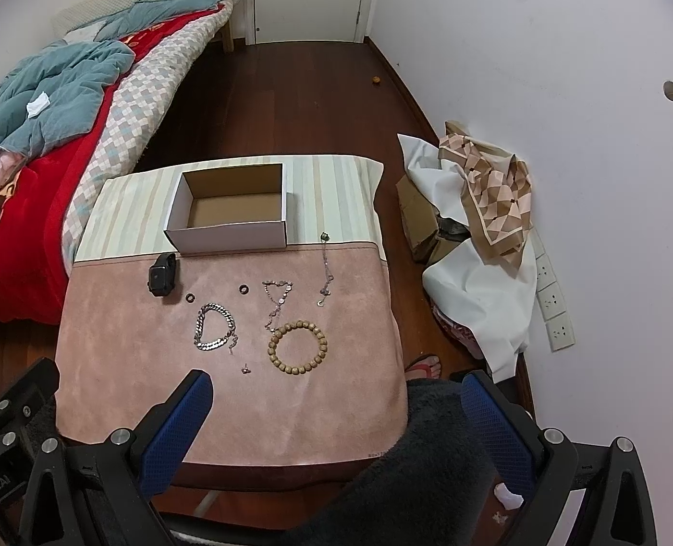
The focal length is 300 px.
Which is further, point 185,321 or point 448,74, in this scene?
point 448,74

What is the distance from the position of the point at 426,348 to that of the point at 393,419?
538 mm

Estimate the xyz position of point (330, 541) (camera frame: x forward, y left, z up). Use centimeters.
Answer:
(22.6, 0.7, -29.6)

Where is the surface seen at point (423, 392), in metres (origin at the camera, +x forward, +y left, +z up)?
(0.401, -0.130, -0.176)

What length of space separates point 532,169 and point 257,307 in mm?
824

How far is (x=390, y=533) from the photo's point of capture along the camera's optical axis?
8.46 inches

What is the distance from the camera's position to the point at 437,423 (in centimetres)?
30.2

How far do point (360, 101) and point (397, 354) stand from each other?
1465 millimetres

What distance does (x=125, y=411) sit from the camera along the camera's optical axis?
314mm

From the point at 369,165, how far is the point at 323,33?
207.6cm

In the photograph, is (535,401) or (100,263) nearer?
(100,263)

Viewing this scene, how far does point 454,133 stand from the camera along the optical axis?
0.907 meters

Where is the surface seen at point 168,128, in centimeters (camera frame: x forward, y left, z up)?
(121.4, 86.1, 75.6)

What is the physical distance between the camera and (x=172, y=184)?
1.633 ft

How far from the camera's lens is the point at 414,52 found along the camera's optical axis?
123.3cm

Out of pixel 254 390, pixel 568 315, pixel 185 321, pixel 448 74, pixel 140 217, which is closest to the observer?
pixel 254 390

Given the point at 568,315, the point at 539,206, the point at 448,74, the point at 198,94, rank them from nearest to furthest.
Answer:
the point at 568,315 < the point at 539,206 < the point at 448,74 < the point at 198,94

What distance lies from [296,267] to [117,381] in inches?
13.20

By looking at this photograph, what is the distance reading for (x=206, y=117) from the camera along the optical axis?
1266 mm

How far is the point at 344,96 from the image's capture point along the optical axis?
1437mm

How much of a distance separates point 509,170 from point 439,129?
1.816 ft

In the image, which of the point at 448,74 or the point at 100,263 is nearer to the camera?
the point at 100,263

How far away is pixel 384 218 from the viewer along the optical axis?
42.05 inches
